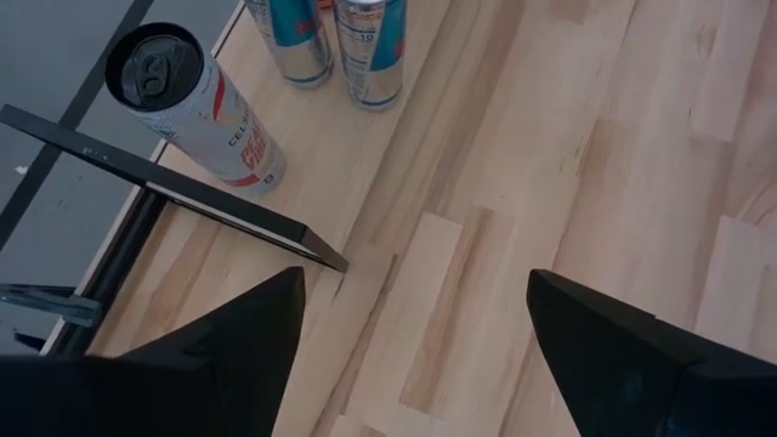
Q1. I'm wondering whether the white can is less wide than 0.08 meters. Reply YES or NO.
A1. YES.

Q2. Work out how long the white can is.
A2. I'd put the white can at 0.153 meters.

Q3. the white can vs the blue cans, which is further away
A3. It's the blue cans.

